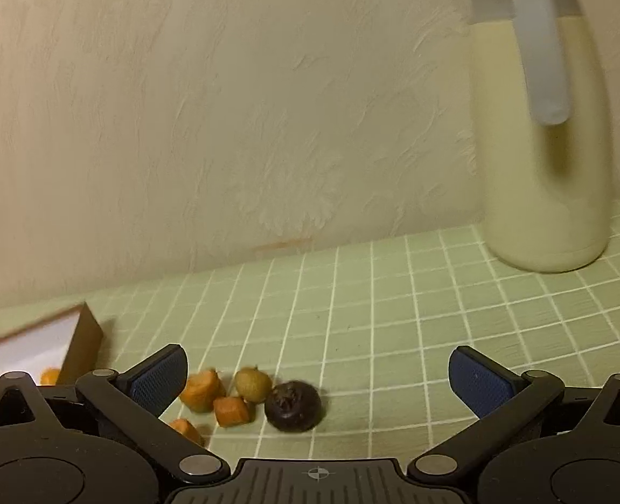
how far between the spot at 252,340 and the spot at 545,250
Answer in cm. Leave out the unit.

27

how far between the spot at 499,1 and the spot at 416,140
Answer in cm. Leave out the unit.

19

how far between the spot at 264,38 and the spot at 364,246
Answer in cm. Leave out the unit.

25

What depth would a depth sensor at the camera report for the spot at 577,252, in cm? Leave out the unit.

29

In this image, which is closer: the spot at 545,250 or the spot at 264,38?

spot at 545,250

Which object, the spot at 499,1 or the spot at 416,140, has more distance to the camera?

spot at 416,140

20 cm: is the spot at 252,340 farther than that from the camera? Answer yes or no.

yes

